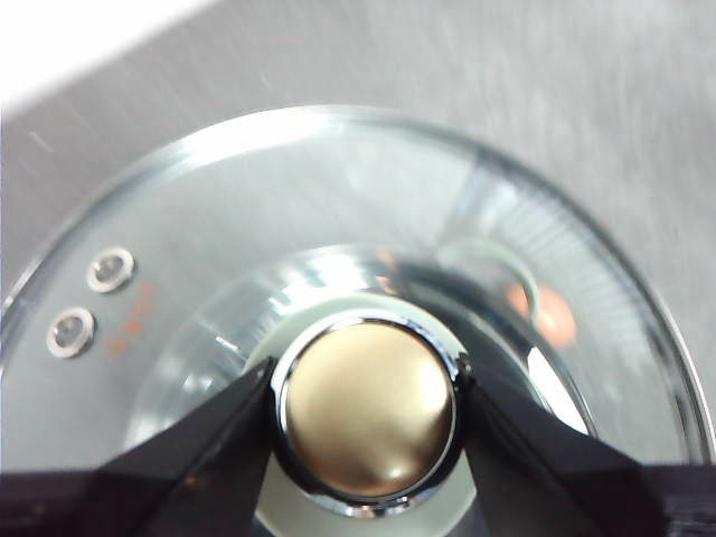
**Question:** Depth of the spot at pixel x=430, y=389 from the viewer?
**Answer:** 4.4 inches.

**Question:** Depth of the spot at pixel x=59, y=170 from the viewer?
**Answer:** 18.4 inches.

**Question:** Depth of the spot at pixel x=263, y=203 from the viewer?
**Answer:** 18.5 inches.

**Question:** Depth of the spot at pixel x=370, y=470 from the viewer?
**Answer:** 4.1 inches.

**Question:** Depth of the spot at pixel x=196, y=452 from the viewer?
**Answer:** 3.3 inches.

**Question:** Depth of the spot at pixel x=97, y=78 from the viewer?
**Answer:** 20.2 inches.

